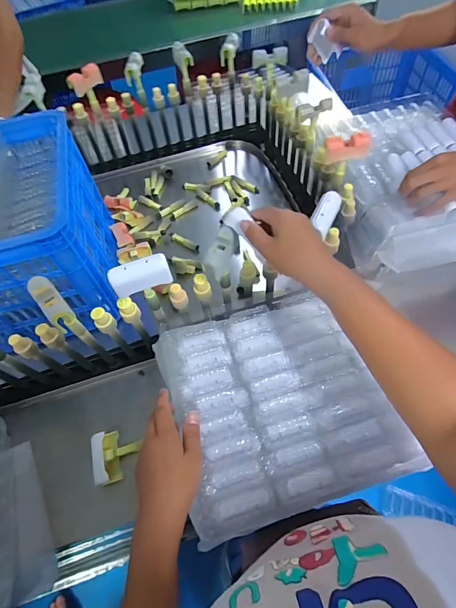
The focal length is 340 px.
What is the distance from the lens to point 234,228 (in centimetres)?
44.7

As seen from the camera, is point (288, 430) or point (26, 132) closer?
point (288, 430)

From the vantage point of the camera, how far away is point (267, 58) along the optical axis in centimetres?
74.3

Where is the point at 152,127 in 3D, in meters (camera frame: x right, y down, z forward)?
(-0.198, -0.466, 0.895)

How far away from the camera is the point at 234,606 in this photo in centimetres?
25.1

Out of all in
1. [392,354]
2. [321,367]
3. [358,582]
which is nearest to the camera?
[358,582]

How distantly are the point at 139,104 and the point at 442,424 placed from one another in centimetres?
90.2

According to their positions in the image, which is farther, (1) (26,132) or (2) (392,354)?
(1) (26,132)

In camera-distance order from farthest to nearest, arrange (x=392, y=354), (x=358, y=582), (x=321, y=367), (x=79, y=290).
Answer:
(x=79, y=290), (x=321, y=367), (x=392, y=354), (x=358, y=582)

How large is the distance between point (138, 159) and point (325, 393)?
0.818 metres

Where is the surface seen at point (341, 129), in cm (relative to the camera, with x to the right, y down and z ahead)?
(25.3, -38.8, 75.7)

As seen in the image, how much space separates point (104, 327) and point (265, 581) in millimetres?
363

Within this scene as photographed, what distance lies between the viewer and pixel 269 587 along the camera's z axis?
260 mm

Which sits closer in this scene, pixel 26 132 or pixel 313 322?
pixel 313 322

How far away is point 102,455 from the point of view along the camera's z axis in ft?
1.774

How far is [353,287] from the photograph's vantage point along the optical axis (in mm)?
356

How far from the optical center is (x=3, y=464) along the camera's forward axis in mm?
524

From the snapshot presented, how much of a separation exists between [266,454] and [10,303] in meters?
0.498

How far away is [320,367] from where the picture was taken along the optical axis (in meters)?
0.487

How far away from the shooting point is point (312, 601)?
9.26 inches

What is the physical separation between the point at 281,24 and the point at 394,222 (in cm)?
180.0

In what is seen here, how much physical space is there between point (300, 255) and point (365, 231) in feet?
1.166

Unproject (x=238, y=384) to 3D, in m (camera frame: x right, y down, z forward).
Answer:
(0.015, 0.116, 0.489)
